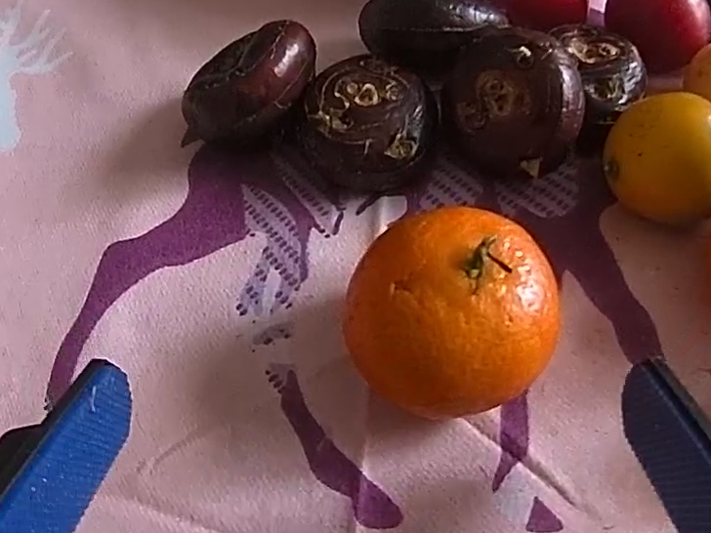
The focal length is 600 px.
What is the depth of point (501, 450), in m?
0.124
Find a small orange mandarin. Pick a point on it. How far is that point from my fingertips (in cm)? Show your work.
Where the fingertips would meet: pixel (374, 355), depth ~ 13.1 cm
Small orange mandarin: pixel (456, 295), depth ~ 10.8 cm
Forward = object depth - fingertip depth = 10.8 - 13.1 = -2.3 cm
Right of the fingertips ~ 1.5 cm
Down from the fingertips ~ -1.7 cm
Straight-line distance = sqrt(forward**2 + right**2 + down**2) = sqrt((-2.3)**2 + 1.5**2 + (-1.7)**2) = 3.2 cm
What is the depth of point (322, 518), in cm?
11.6
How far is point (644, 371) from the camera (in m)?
0.101
